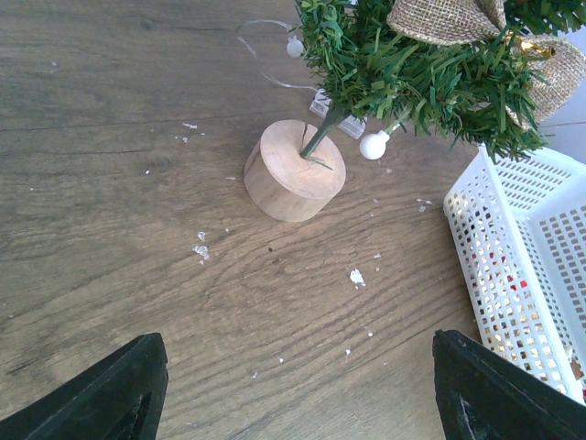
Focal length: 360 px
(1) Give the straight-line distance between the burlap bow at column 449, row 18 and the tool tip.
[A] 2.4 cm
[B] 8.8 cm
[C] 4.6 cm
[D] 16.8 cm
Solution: [D]
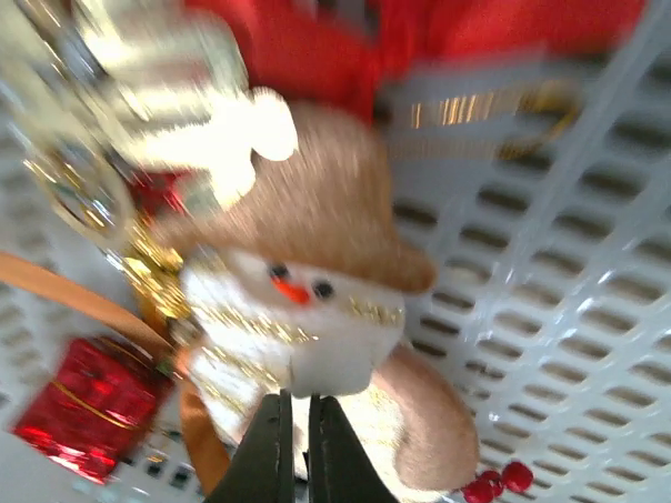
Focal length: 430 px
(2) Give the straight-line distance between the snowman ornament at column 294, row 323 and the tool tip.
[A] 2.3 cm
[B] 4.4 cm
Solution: [A]
